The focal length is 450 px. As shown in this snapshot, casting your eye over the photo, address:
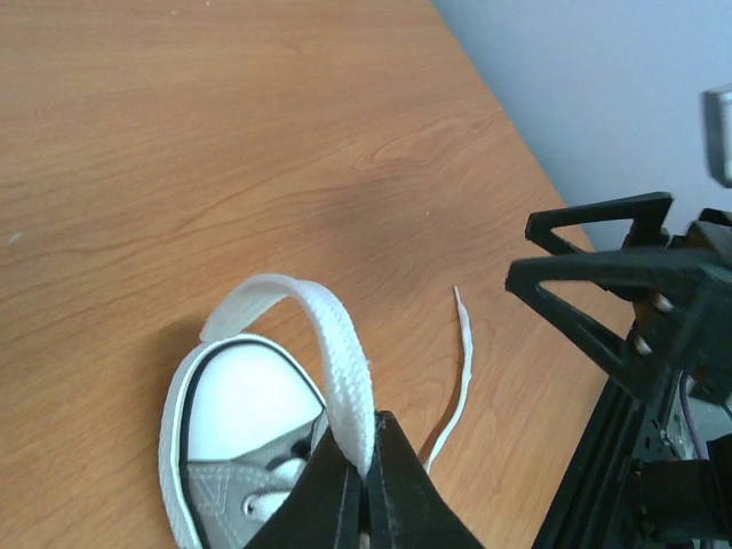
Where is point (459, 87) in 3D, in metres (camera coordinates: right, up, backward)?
(0.120, 0.232, -0.546)

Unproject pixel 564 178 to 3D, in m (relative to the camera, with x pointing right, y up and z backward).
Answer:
(0.298, 0.143, -0.653)

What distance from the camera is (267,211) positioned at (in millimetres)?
307

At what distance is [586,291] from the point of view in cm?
52.6

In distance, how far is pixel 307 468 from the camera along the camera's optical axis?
6.8cm

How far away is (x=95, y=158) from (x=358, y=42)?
0.305 m

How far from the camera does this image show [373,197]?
1.228ft

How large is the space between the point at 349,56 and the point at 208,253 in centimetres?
27.3

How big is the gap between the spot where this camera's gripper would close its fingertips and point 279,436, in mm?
123

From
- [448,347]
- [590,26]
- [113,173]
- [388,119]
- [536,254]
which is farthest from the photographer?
[590,26]

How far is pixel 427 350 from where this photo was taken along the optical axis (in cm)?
34.1

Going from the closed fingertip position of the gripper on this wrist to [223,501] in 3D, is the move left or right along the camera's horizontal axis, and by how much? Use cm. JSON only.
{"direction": "left", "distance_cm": 5.8}

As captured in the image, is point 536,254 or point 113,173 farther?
point 536,254

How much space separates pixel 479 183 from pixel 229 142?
0.915 ft

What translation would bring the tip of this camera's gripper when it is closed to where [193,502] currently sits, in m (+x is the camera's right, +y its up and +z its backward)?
(-0.071, -0.061, -0.091)

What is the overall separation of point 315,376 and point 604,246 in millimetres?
511

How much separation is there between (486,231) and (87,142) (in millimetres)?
348

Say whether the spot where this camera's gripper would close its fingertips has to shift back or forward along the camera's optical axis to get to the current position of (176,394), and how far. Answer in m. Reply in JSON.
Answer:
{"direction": "forward", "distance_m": 0.105}

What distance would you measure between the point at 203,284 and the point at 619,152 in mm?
581

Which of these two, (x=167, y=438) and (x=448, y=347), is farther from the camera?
(x=448, y=347)

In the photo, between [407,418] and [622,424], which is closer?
[407,418]

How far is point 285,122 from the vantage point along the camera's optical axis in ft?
1.146

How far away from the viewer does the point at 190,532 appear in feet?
0.617

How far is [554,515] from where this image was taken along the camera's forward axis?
0.352 metres

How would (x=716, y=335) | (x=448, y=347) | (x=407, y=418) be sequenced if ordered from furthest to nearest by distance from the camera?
(x=448, y=347) → (x=407, y=418) → (x=716, y=335)

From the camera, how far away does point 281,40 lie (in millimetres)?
386

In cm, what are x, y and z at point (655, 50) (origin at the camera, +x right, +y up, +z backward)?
(35.6, 27.3, -53.5)
